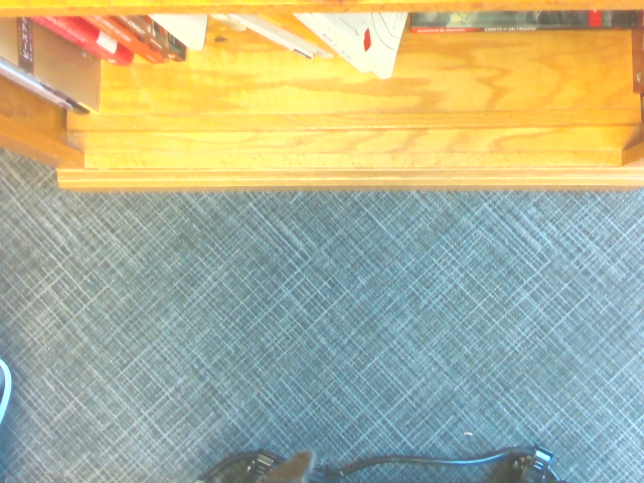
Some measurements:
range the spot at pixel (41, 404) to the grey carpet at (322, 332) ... 44.7 cm
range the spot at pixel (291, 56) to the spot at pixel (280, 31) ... 8.5 cm
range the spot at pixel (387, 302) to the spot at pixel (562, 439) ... 32.7 cm
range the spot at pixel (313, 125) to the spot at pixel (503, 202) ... 32.4 cm
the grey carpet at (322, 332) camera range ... 93.9 cm
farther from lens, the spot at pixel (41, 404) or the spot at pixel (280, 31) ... The spot at pixel (41, 404)
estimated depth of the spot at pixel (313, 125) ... 82.5 cm
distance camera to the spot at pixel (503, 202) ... 93.4 cm
